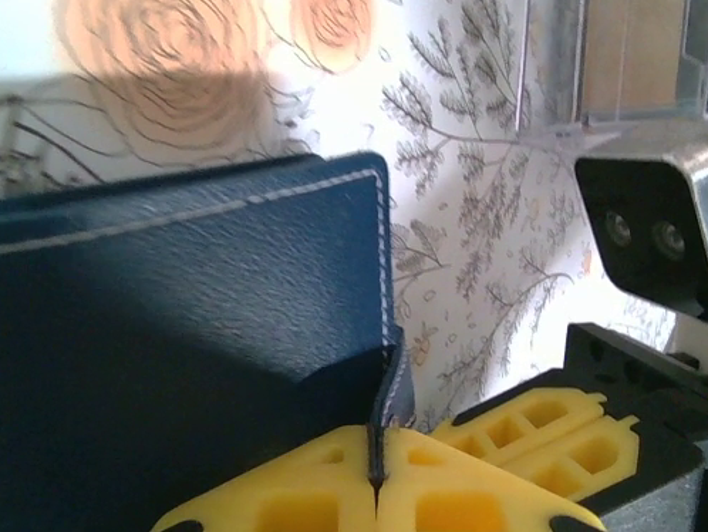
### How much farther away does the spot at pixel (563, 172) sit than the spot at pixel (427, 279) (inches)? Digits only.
3.5

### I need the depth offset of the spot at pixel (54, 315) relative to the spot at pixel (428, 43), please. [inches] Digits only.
-3.5

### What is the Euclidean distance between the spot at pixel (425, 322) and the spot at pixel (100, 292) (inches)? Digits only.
4.5

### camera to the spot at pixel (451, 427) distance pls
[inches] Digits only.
5.8

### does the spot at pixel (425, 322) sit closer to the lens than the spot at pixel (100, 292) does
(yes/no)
No

